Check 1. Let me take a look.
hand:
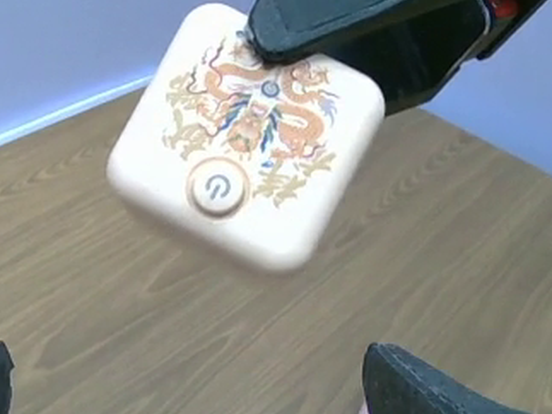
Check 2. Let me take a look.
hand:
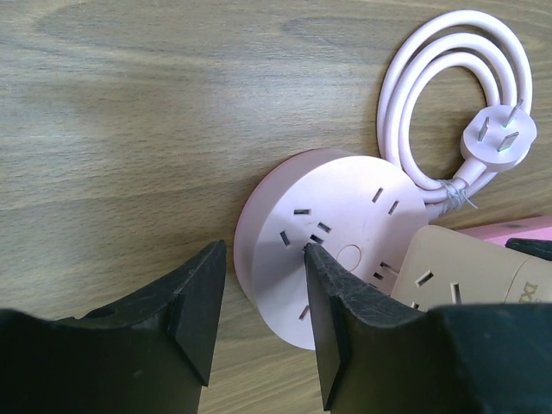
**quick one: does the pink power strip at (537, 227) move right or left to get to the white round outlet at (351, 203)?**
Left.

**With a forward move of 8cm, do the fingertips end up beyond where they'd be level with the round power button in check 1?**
Yep.

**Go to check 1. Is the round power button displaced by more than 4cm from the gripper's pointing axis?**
Nope.

